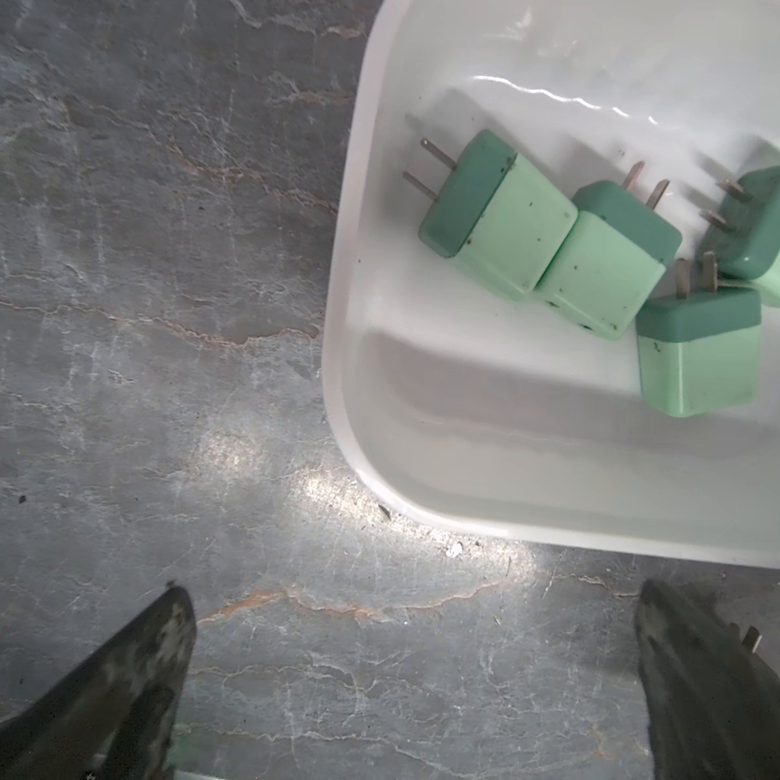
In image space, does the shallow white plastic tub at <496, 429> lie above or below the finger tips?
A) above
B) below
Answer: A
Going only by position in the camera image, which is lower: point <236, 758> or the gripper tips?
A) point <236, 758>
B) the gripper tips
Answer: A
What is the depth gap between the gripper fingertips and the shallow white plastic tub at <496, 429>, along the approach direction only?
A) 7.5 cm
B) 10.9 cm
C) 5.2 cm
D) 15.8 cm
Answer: B
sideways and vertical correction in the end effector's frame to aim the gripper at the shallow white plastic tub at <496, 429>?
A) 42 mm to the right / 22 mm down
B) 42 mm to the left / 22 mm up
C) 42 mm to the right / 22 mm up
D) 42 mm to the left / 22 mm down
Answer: A
